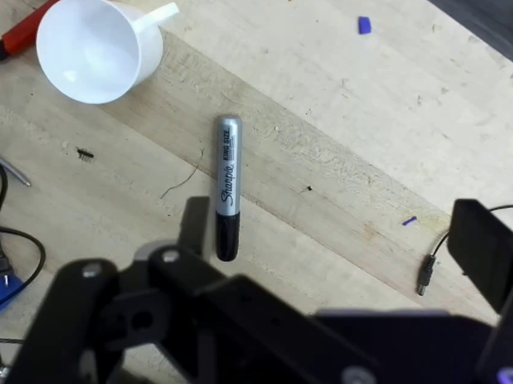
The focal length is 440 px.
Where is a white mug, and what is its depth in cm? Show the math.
Position in the image: (97, 48)
Endpoints: (36, 44), (162, 56)
Size in pixels = √((162 − 36)² + (56 − 44)²) = 127 px
Real size ≈ 9.5 cm
Distance from the camera = focal length × real size / size in pixels = 440 × 9.5 / 127 = 32.9 cm
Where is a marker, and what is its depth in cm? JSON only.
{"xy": [228, 184], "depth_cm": 39.5}
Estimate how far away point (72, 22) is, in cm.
30.3
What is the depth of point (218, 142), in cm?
39.0
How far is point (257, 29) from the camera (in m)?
0.372
